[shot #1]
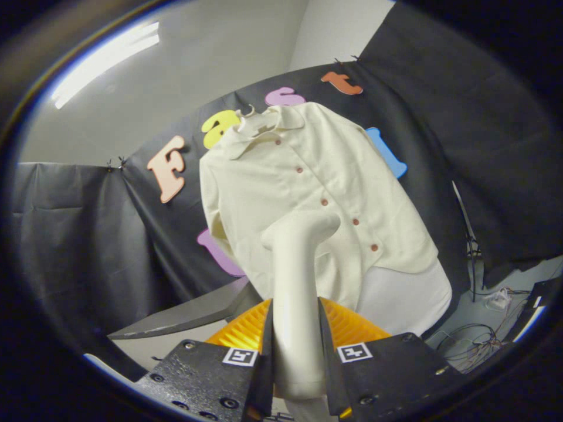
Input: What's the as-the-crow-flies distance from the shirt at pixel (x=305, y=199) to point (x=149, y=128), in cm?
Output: 203.0
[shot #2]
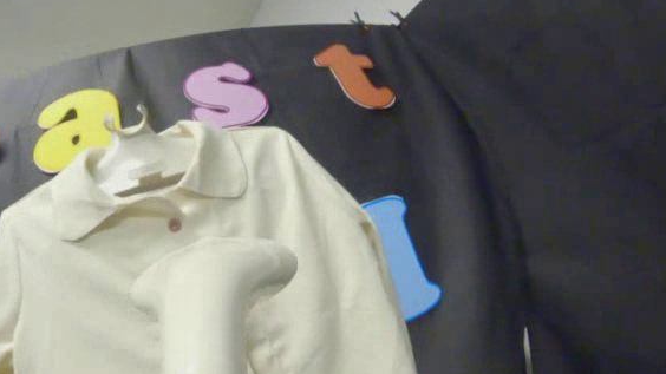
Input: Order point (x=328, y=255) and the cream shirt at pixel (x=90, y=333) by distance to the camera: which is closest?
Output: cream shirt at pixel (x=90, y=333)
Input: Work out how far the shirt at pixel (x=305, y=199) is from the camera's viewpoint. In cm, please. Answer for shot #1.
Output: 40.7
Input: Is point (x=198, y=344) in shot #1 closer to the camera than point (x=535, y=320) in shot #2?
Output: yes
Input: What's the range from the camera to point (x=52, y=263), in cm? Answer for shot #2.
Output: 30.5
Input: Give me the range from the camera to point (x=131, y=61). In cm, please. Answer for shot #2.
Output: 90.7
